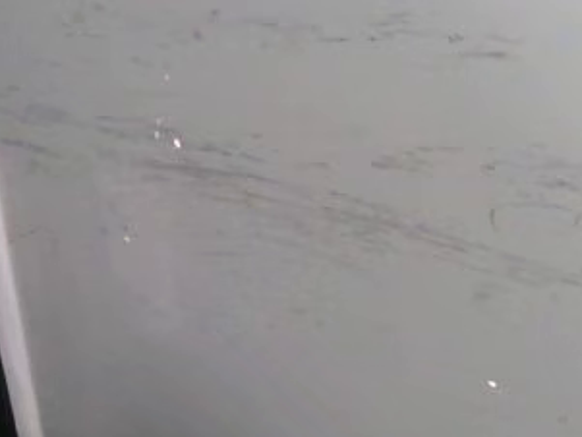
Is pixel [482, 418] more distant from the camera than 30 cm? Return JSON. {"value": true}
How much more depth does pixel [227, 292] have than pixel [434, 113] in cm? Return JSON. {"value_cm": 17}
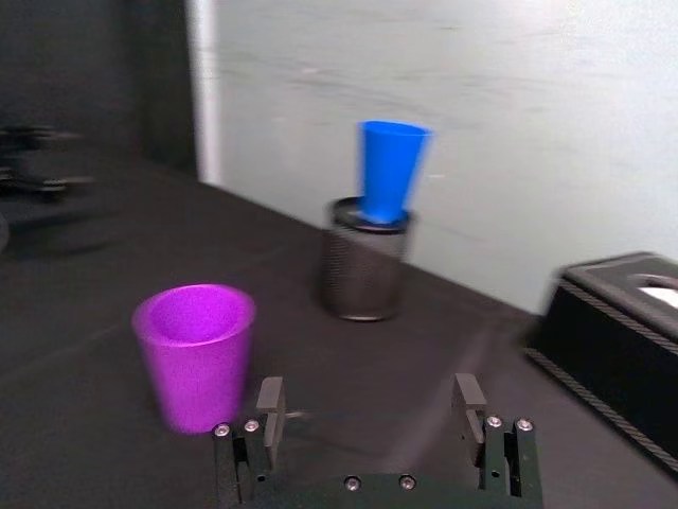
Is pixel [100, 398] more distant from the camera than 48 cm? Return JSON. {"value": false}
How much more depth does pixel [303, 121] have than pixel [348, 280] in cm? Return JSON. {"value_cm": 51}
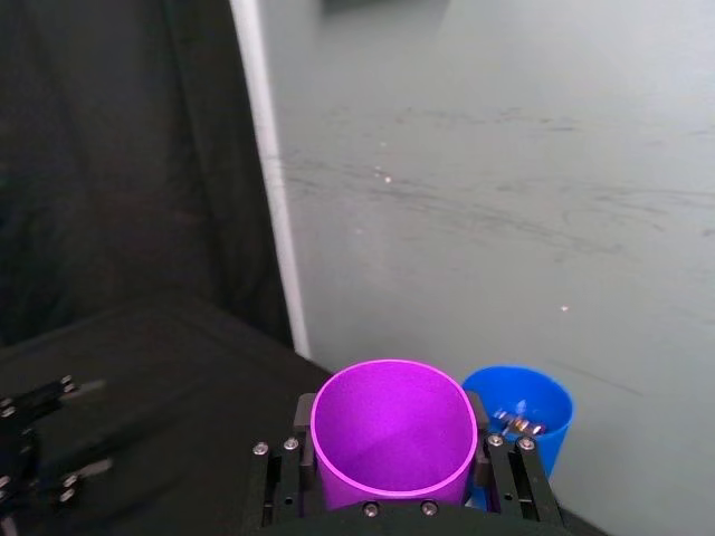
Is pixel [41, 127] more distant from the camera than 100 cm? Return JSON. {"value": false}
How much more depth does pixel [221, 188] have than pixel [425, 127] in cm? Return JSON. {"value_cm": 20}
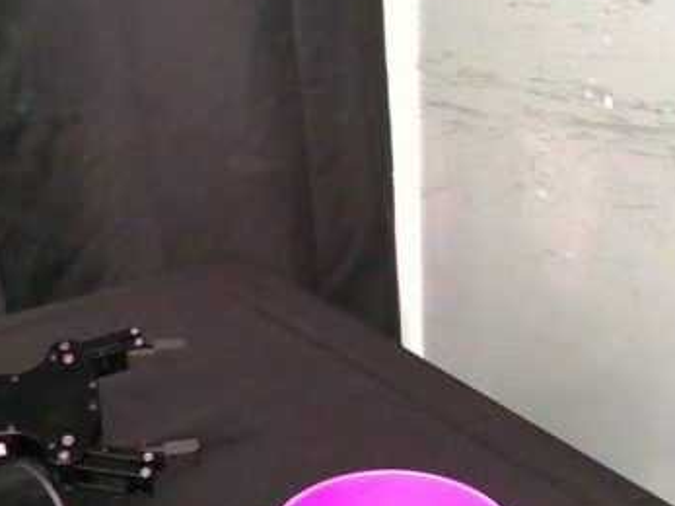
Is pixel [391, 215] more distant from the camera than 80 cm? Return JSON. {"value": true}
